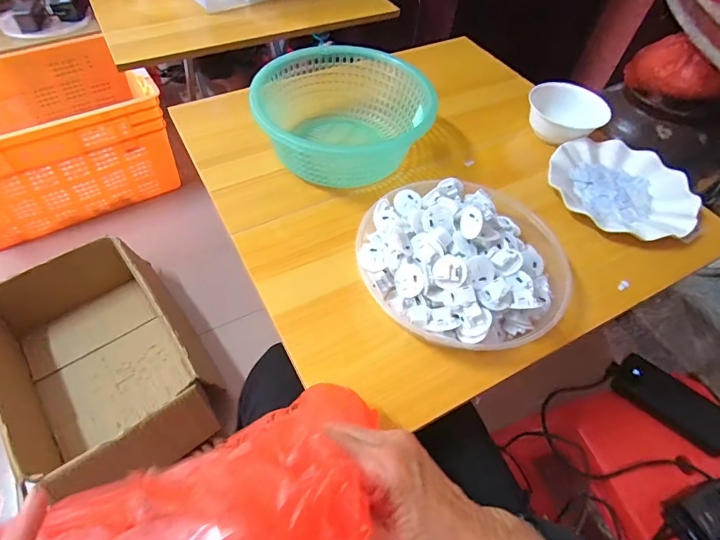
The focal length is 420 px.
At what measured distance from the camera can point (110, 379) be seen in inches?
34.27

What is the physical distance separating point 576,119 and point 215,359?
814 millimetres

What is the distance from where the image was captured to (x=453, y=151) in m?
0.641

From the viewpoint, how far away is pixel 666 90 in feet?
3.498

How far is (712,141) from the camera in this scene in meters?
1.089

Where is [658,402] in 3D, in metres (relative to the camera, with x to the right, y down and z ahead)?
(0.450, 0.201, 0.676)

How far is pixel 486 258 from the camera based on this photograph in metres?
0.439

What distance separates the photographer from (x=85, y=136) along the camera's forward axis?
987mm

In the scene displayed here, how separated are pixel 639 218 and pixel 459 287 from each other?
1.072ft

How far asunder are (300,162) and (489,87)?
52.2 centimetres

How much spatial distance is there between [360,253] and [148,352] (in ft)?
2.271

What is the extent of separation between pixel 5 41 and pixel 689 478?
1765mm

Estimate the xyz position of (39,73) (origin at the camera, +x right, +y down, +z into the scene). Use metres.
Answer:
(-0.897, -0.550, 1.119)

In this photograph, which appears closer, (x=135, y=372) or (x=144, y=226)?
(x=135, y=372)

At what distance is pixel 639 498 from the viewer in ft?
2.010

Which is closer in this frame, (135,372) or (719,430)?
(719,430)

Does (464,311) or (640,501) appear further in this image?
(640,501)

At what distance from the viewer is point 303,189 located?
55.5 cm

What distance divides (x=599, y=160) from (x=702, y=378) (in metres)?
0.624

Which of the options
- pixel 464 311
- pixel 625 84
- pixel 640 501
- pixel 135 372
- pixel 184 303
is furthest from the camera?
pixel 625 84

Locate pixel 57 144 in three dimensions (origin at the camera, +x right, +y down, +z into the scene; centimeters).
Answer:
(-72.3, -30.0, 95.9)

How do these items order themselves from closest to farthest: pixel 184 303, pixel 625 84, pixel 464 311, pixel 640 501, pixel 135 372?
pixel 464 311 → pixel 640 501 → pixel 135 372 → pixel 184 303 → pixel 625 84

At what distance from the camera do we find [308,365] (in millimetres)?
424
